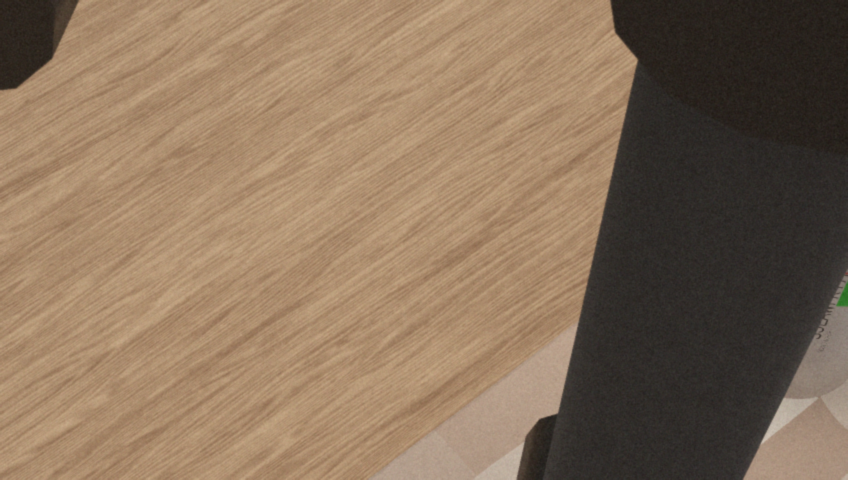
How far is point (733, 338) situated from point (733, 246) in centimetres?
4.8

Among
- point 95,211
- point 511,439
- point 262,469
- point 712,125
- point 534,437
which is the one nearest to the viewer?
point 712,125

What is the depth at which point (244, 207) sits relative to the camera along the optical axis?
1.656 meters

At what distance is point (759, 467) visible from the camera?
79.9 centimetres

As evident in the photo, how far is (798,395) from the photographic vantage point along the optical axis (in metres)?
0.816

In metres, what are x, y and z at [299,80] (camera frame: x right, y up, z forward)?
(-0.139, 0.178, 1.747)

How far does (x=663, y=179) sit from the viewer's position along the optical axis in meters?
0.392

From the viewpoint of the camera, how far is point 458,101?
1.733 metres

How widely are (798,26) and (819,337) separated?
48.6 cm

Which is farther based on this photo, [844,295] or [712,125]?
[844,295]

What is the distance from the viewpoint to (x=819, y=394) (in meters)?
0.819

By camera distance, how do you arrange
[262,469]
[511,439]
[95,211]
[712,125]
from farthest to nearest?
[95,211]
[262,469]
[511,439]
[712,125]

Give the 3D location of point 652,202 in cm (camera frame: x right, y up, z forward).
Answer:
(5.9, 1.0, 40.3)

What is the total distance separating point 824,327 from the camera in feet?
2.477

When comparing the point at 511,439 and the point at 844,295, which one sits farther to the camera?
the point at 511,439

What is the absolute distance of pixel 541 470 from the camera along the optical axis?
669 mm

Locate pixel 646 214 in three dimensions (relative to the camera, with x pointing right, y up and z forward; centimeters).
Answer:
(5.8, 0.7, 40.9)

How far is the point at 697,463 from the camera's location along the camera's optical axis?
0.503m

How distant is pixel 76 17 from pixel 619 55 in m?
0.620

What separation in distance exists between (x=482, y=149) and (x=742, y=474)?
1.168 m

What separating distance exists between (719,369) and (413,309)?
45.17 inches

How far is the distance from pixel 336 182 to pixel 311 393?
251mm
